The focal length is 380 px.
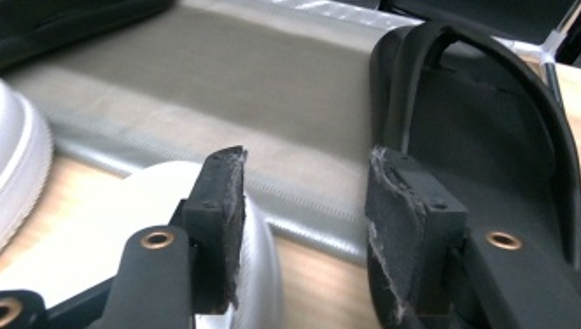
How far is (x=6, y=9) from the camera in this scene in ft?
0.77

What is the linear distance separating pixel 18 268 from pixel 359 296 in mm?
162

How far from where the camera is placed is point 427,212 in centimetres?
7.5

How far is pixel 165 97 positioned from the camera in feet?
0.86

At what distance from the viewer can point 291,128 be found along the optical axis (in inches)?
9.99

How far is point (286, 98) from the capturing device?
0.27m

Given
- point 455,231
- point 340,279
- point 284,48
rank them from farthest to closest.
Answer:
point 284,48, point 340,279, point 455,231

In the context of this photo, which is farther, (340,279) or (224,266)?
(340,279)

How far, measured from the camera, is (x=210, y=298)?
0.262 ft

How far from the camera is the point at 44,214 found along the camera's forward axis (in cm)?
19.5

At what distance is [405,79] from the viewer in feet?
0.68

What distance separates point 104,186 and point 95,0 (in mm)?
171

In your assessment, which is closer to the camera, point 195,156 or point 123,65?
point 195,156

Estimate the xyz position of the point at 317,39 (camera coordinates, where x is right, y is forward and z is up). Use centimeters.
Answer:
(2.4, 33.5, 11.1)

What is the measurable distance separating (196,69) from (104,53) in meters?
0.08

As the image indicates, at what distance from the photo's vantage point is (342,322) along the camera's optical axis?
0.18 meters

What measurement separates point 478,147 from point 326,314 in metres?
0.13

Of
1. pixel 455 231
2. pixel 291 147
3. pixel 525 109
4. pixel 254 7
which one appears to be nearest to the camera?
pixel 455 231

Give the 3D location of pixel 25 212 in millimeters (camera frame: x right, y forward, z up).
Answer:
(-136, 187, -25)

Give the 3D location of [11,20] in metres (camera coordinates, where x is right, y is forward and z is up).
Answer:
(-0.186, 0.238, 0.096)

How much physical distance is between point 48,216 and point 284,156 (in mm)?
135

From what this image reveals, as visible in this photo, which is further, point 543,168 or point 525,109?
point 525,109

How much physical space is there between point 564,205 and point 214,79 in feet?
0.74
